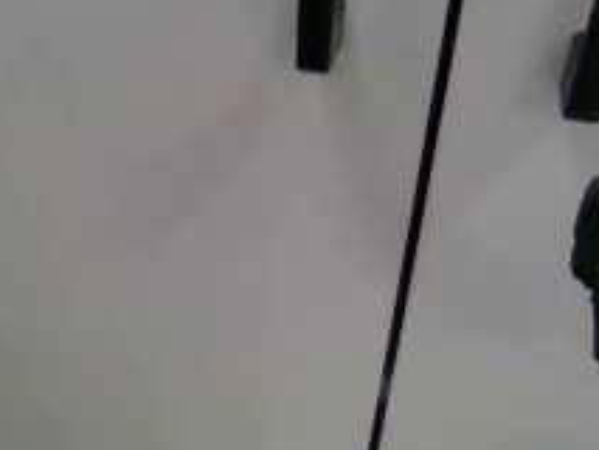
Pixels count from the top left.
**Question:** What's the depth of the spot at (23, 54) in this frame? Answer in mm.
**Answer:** Roughly 331 millimeters

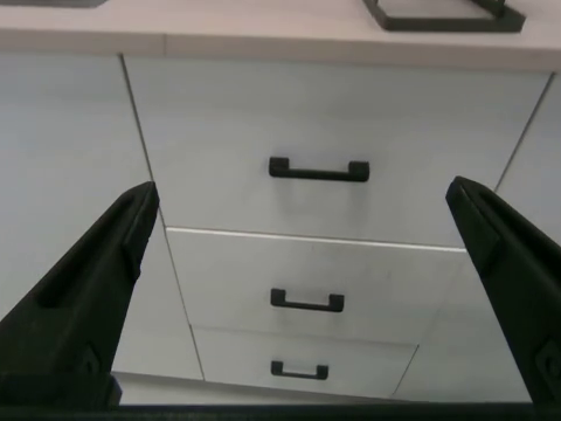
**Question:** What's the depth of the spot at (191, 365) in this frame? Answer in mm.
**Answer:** Roughly 689 millimeters

